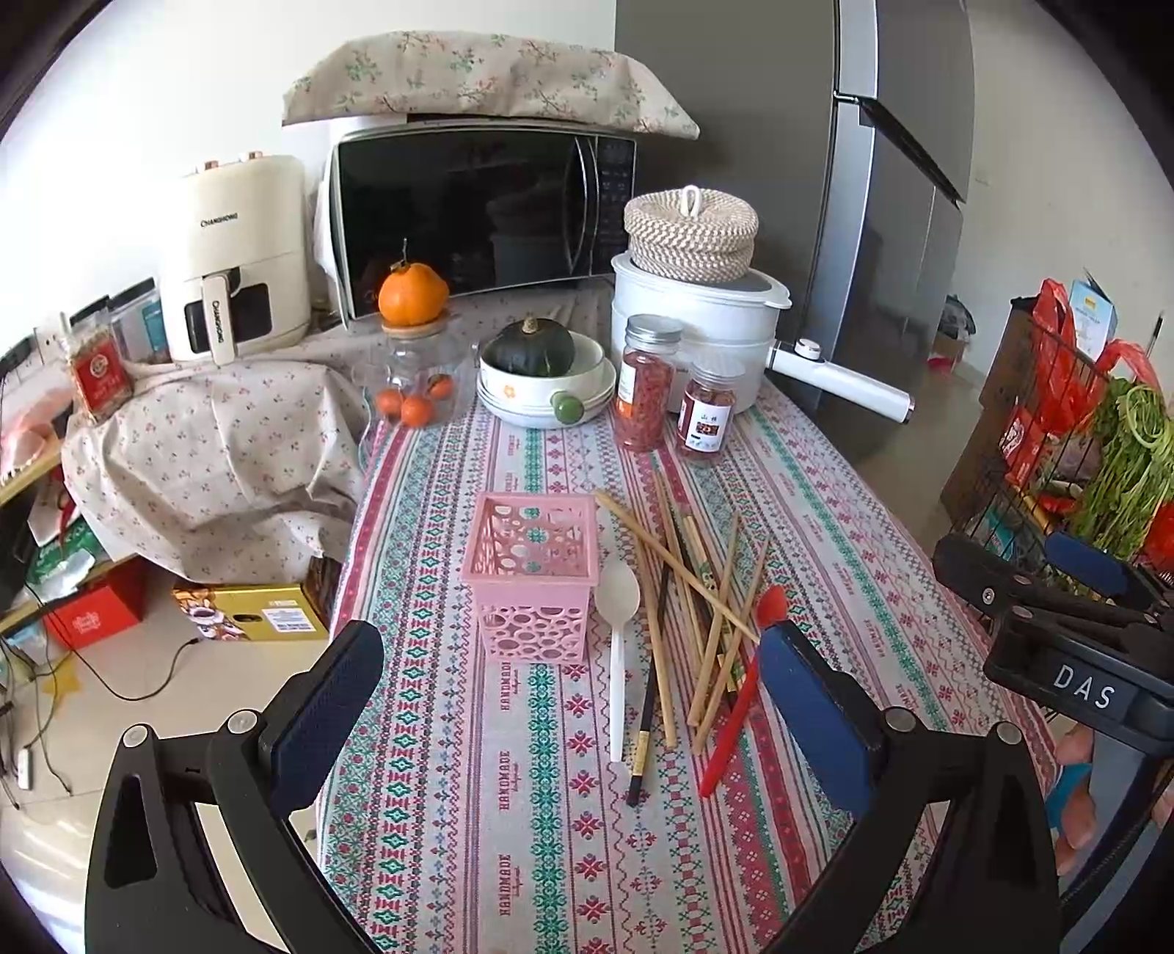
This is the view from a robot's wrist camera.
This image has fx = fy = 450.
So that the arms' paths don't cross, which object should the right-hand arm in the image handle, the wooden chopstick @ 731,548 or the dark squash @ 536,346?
The wooden chopstick.

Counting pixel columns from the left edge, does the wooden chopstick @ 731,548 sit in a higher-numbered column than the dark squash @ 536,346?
Yes.

